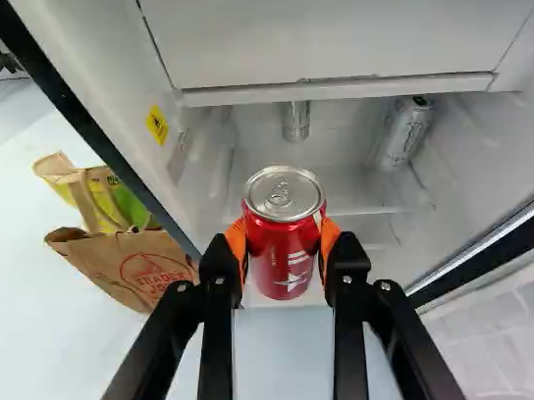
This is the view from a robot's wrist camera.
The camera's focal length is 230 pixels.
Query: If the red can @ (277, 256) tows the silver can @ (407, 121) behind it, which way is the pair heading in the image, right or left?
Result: left
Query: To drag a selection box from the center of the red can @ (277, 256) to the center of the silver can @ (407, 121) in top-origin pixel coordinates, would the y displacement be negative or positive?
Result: negative
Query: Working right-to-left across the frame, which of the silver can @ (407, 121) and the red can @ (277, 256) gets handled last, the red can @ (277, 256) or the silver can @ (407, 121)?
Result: the red can
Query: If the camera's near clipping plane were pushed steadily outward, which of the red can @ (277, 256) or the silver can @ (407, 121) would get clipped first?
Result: the red can
